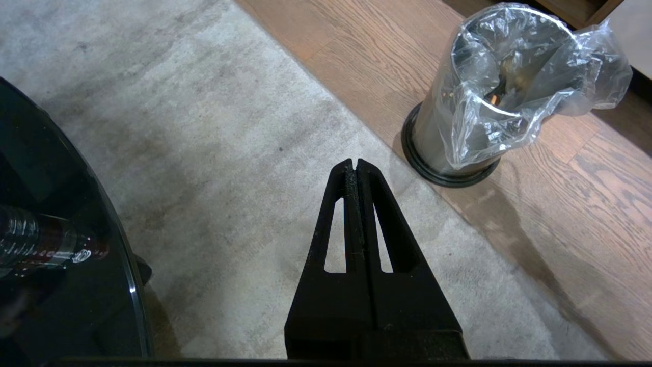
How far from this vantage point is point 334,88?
84.8cm

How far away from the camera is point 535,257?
715 millimetres

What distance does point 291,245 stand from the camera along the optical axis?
73.8cm

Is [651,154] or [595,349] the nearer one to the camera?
[595,349]

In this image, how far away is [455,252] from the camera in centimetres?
72.2

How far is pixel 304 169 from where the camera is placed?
0.783m

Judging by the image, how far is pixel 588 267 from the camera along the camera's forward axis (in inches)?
27.82

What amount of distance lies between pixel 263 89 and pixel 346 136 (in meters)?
0.247

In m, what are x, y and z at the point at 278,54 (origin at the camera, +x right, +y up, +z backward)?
(-0.126, 0.367, -0.875)

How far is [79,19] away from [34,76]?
202 millimetres

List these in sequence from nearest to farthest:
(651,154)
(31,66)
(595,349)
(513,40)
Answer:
(513,40), (595,349), (651,154), (31,66)

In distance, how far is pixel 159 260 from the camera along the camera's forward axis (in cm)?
74.1

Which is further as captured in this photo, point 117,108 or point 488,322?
point 117,108

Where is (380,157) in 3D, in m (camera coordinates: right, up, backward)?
(0.130, 0.083, -0.787)

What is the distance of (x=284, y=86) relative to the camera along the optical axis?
0.845 m

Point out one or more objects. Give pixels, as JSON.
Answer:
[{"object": "trash bin", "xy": [489, 102]}]

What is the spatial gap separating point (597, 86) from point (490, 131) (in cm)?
17.4

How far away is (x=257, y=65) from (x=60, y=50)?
55.2 centimetres
